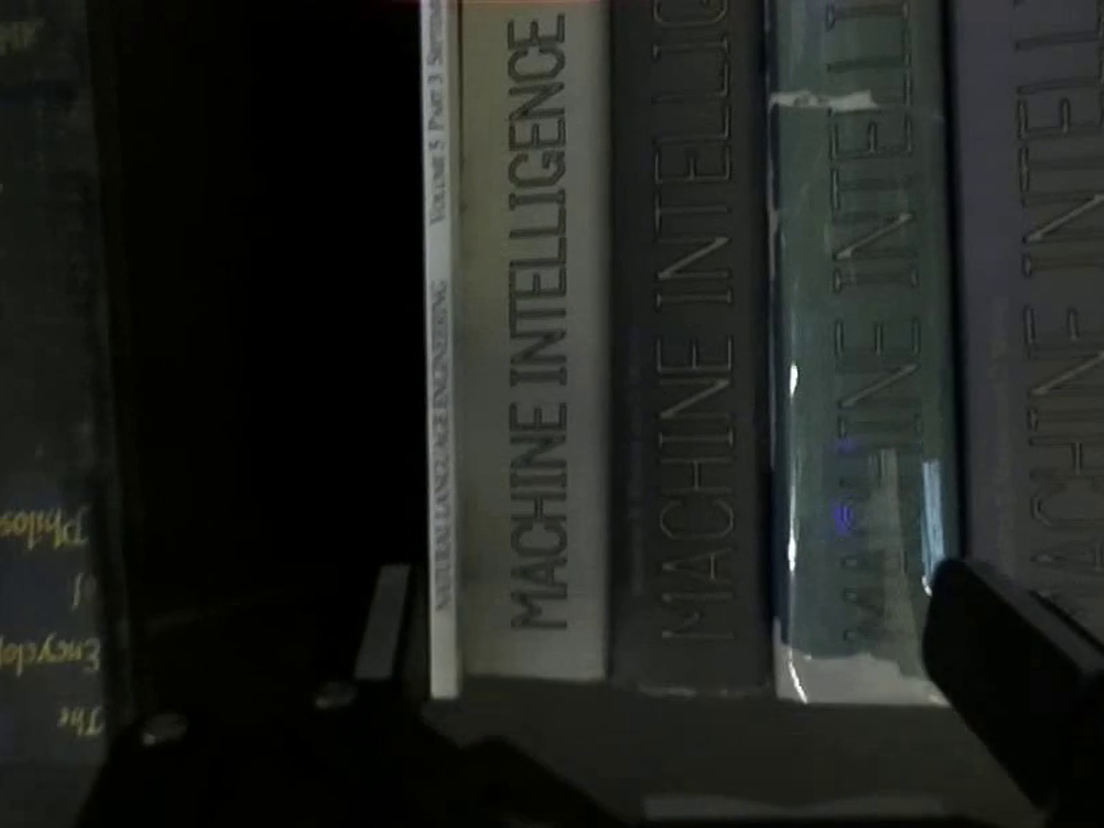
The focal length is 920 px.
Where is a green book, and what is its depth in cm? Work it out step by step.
Location: (861, 365)
Endpoints: (780, 347), (952, 343)
Apparent span = sqrt((952 - 780)**2 + (347 - 343)**2) = 172 px
Actual span ~ 3.9 cm
Distance = focal length * actual span / apparent span = 920 * 3.9 / 172 = 20.9 cm
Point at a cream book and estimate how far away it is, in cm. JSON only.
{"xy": [530, 338], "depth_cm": 24.2}
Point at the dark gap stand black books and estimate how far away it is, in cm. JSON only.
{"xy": [30, 338], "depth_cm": 19.8}
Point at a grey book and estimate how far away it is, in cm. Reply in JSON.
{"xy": [1065, 338], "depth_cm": 20.9}
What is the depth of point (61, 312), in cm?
19.8
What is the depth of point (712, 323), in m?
0.229
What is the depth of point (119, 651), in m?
0.198
